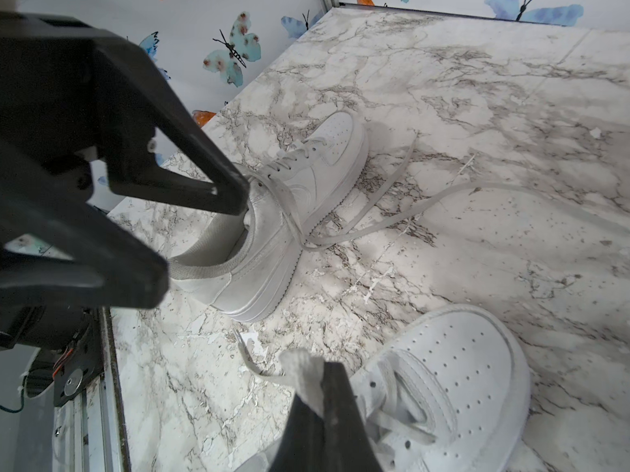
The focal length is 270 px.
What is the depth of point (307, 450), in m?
0.061
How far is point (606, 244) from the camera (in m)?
0.219
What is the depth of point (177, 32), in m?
0.562
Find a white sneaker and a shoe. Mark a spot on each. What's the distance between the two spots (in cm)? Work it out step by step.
White sneaker: pixel (233, 271), depth ≈ 24.7 cm
Shoe: pixel (441, 391), depth ≈ 16.2 cm
Difference across the image ≈ 15.8 cm
Depth difference = 24.7 - 16.2 = 8.5 cm
Total distance = √(difference across the image² + depth difference²) = √(15.8² + 8.5²) = 17.9 cm
